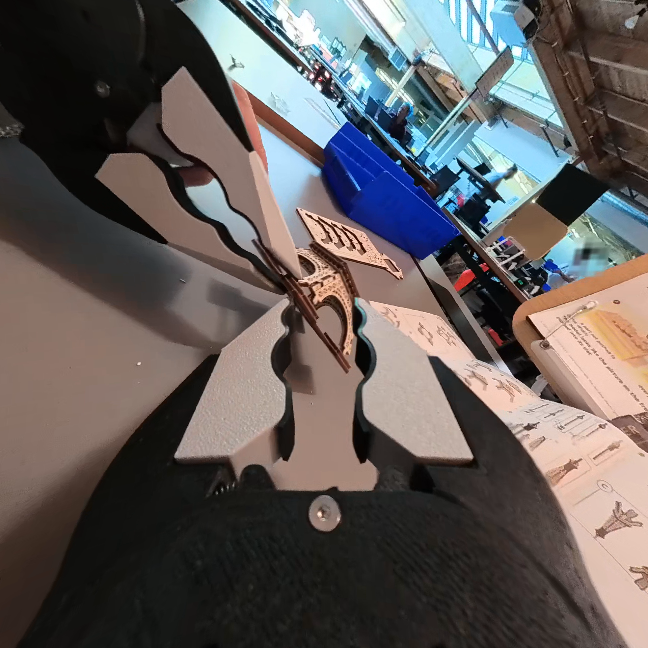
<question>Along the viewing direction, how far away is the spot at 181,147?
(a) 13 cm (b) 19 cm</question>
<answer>a</answer>
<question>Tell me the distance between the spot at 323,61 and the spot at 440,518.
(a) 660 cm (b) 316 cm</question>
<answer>a</answer>
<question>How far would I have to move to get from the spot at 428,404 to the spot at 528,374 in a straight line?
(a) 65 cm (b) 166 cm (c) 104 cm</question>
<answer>b</answer>
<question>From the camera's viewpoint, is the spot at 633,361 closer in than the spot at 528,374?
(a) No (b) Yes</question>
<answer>b</answer>
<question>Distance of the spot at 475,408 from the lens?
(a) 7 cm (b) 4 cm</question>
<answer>a</answer>
